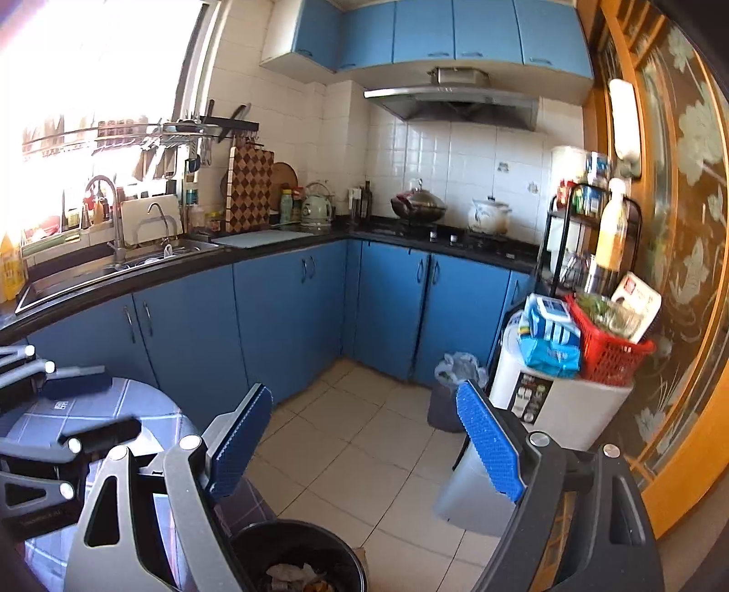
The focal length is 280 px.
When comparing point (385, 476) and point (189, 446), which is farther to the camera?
point (385, 476)

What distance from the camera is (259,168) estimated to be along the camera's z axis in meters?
1.22

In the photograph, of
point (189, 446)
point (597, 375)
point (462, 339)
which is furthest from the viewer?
point (462, 339)

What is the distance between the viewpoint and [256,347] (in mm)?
1065

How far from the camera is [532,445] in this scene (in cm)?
6.9

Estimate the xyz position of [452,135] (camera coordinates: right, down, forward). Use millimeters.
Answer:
(557, -1093, 1444)

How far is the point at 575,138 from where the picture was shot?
1039mm

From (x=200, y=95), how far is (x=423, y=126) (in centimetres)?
135.8

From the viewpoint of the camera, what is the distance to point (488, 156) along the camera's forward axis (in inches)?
54.36

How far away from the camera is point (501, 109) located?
1.16 m

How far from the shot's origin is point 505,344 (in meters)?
0.57

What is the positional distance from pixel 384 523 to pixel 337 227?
149.4 centimetres

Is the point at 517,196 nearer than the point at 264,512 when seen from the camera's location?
No

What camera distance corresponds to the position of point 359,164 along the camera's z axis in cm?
172.0

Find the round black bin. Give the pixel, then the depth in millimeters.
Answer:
(299, 538), 342 millimeters

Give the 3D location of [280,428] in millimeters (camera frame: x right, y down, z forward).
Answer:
(-372, 534, 1145)

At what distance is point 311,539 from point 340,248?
1243 mm

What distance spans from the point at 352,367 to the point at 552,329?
4.228ft
